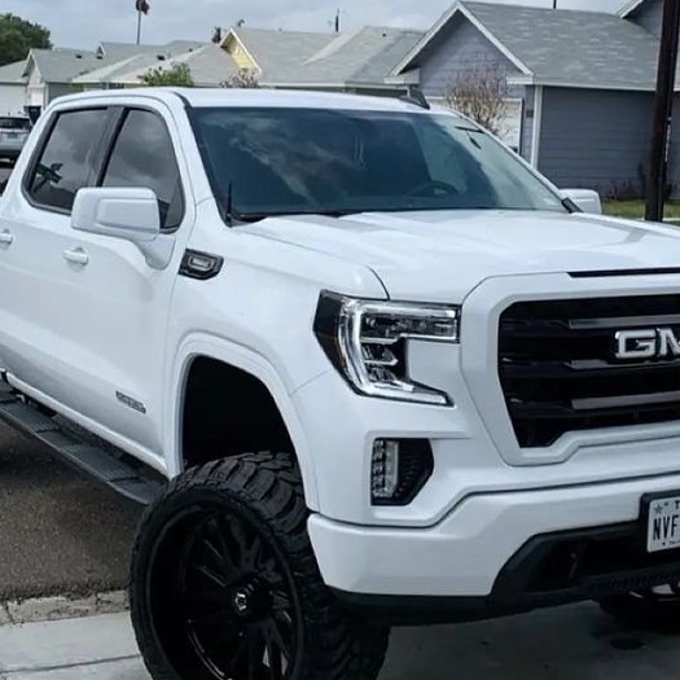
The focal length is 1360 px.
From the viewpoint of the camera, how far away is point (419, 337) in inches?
142

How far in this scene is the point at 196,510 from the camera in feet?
13.4

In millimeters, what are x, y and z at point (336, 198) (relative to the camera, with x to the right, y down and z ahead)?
(-14, -520, 4988)

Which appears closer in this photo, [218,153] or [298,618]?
[298,618]

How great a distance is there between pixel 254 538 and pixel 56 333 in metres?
1.89

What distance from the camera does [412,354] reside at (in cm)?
361

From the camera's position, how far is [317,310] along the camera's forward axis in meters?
3.76

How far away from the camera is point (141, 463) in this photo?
17.4 feet

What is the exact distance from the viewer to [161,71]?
5558cm

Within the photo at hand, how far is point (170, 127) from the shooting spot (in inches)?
202

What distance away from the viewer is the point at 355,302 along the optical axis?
3659 mm

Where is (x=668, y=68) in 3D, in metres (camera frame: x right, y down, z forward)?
(4.59, -3.80, 18.83)

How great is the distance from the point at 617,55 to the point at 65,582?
89.1ft

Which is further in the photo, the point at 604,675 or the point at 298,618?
the point at 604,675

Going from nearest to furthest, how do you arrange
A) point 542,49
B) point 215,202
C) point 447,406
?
point 447,406
point 215,202
point 542,49

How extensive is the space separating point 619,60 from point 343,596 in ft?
93.0

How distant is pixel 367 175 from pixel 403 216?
470mm

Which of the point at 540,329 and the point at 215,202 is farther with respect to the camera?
the point at 215,202

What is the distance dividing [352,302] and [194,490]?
81 centimetres

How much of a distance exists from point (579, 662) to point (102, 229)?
230 centimetres

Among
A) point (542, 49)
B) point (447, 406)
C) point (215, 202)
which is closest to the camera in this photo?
point (447, 406)

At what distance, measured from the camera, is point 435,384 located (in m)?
3.60

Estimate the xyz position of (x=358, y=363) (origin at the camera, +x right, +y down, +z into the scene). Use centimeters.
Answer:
(5, 6, 363)
